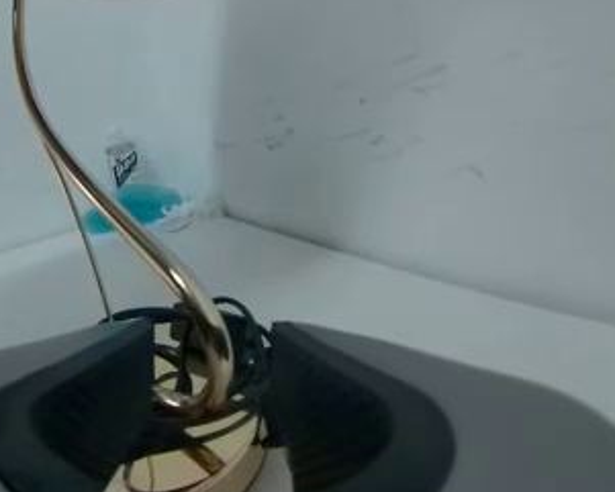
Given the spot at pixel (262, 131) and the spot at pixel (297, 297), the farther one from the lens is the spot at pixel (262, 131).
The spot at pixel (278, 15) is at a depth of 27.5 centimetres.
The scene depth at the spot at pixel (52, 292) is 29.8 centimetres.
In this photo, of the spot at pixel (256, 127) and the spot at pixel (440, 90), the more distant one is the spot at pixel (256, 127).
